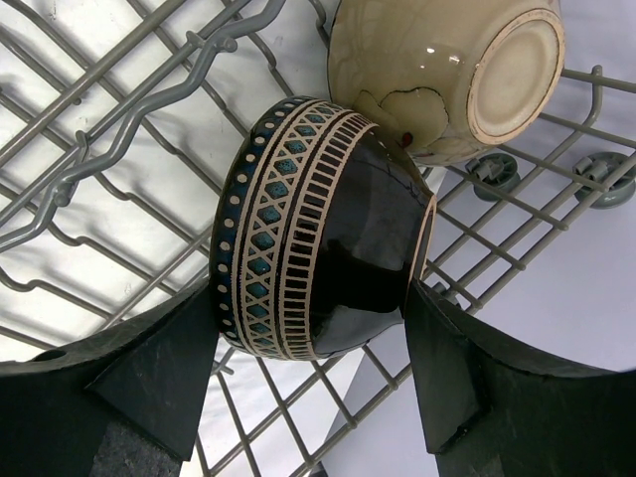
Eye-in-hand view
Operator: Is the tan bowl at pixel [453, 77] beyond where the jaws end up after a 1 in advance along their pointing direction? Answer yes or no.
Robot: yes
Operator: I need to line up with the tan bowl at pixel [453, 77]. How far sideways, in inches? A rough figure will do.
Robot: right 2
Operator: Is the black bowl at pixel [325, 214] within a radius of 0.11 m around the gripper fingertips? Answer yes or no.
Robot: yes
